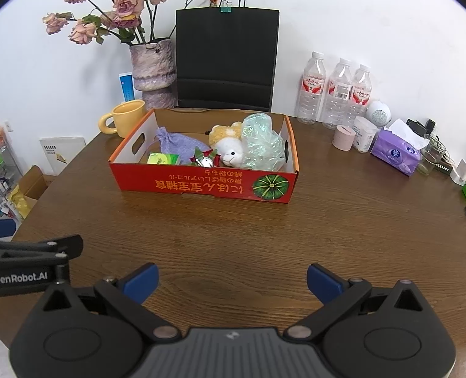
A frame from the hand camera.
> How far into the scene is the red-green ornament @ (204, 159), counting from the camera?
approx. 41.8 cm
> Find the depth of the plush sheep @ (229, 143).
approx. 44.2 cm
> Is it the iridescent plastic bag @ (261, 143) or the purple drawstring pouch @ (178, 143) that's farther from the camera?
the purple drawstring pouch
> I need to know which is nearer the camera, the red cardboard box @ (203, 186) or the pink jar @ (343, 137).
the red cardboard box
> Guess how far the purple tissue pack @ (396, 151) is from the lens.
approx. 48.7 cm
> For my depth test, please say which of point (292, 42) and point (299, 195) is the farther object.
point (292, 42)
